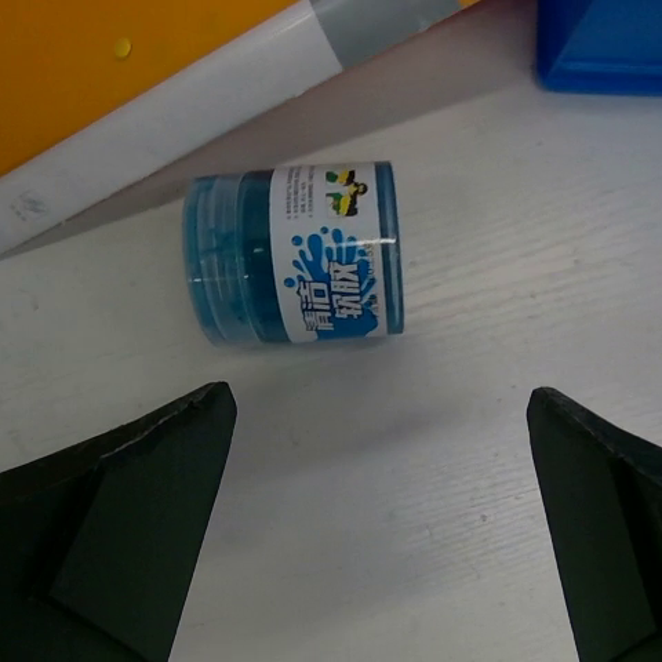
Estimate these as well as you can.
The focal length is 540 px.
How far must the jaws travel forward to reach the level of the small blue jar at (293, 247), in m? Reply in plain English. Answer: Along the tool axis, the small blue jar at (293, 247) sits beyond the tool tip by 0.049 meters.
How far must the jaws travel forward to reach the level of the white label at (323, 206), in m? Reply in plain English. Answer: Along the tool axis, the white label at (323, 206) sits beyond the tool tip by 0.060 meters.
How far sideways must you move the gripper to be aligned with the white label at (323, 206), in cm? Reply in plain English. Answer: The horizontal offset in the image from the tool tip to the white label at (323, 206) is 1.9 centimeters to the left.
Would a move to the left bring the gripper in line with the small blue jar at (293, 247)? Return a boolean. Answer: true
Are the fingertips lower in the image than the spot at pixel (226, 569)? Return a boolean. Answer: False.
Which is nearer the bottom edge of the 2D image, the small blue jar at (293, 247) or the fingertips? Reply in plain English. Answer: The fingertips are closer to the bottom edge than the small blue jar at (293, 247).
